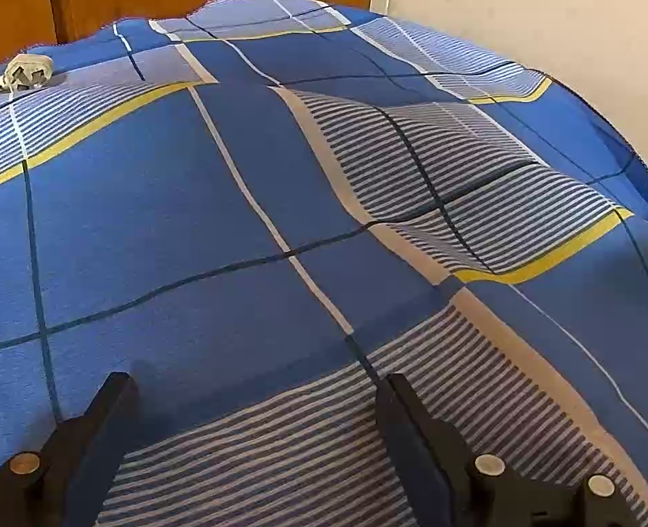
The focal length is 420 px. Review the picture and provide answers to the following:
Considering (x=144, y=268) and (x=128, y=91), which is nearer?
(x=144, y=268)

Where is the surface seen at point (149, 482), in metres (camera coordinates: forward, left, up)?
(0.094, 0.044, -0.059)

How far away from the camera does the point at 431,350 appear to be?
13.5 centimetres

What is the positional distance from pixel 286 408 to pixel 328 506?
0.105 feet

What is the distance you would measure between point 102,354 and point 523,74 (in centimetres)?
41.1

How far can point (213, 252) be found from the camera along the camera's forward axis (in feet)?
0.508

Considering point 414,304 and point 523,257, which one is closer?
point 414,304

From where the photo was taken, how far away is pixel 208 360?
12.4cm

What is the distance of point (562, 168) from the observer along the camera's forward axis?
260 millimetres

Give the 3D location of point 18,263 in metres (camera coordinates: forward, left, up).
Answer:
(0.135, 0.121, 0.000)

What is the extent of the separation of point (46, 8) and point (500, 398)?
1.502 ft

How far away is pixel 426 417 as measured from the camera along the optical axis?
92 millimetres

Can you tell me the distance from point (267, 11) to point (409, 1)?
20.4 cm

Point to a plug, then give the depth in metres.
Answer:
(27, 73), 0.220 metres

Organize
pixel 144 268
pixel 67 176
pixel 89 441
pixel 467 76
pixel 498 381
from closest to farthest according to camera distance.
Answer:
pixel 89 441 < pixel 498 381 < pixel 144 268 < pixel 67 176 < pixel 467 76

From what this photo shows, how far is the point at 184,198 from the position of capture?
0.563 ft

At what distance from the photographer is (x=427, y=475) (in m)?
0.078

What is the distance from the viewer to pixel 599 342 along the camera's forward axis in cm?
14.6
